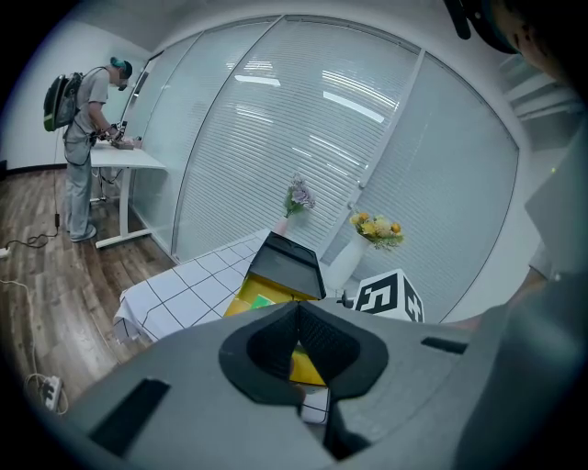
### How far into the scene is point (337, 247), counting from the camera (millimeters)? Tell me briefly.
Point (337, 247) sits 710 millimetres from the camera.

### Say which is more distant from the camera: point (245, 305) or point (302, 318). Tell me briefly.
In this photo, of point (245, 305) and point (302, 318), the more distant one is point (245, 305).

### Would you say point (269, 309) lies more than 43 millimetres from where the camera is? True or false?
true

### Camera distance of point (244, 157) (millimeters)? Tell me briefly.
The camera is separated from point (244, 157) by 720 millimetres.

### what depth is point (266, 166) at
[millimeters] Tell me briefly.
The camera is separated from point (266, 166) by 704 millimetres.

